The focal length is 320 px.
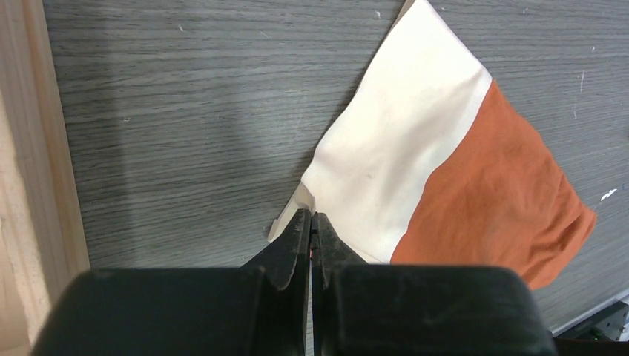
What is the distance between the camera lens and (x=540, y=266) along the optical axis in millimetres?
286

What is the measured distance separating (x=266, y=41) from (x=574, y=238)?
1.040ft

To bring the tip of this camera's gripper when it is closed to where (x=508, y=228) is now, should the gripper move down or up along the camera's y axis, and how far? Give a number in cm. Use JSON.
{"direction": "down", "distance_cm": 2.1}

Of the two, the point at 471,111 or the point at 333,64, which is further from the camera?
the point at 471,111

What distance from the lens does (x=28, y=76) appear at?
88mm

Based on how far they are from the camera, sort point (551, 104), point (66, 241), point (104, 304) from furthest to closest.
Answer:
1. point (551, 104)
2. point (66, 241)
3. point (104, 304)

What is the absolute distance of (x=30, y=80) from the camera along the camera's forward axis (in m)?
0.090

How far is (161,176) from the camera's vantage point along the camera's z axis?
139mm

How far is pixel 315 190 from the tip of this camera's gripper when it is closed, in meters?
0.027

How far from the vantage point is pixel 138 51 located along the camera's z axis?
0.404 feet

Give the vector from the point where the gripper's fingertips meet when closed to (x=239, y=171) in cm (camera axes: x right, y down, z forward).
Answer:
(-3.3, -2.2, 0.4)

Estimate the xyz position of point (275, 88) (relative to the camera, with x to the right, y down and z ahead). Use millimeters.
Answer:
(-18, -43, 150)

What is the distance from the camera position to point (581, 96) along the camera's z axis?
0.857 ft

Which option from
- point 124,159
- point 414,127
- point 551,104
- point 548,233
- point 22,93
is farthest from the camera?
point 548,233

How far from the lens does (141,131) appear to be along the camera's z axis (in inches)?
5.15

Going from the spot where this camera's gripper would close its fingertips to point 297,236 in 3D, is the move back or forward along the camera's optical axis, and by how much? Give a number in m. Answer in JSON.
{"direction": "back", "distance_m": 0.041}

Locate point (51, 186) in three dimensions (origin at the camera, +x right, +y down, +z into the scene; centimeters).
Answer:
(-8.0, 0.2, 9.7)

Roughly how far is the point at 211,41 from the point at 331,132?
0.234 feet

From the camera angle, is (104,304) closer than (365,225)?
Yes

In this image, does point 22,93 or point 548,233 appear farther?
point 548,233

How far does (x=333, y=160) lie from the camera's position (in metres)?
0.173

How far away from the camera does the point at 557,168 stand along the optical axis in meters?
0.257

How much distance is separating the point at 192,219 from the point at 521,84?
234 millimetres

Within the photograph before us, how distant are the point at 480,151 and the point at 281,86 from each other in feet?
0.482

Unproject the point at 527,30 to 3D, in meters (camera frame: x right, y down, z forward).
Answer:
(0.143, -0.101, 0.213)

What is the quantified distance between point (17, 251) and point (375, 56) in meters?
0.162

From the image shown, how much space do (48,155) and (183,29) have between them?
68 millimetres
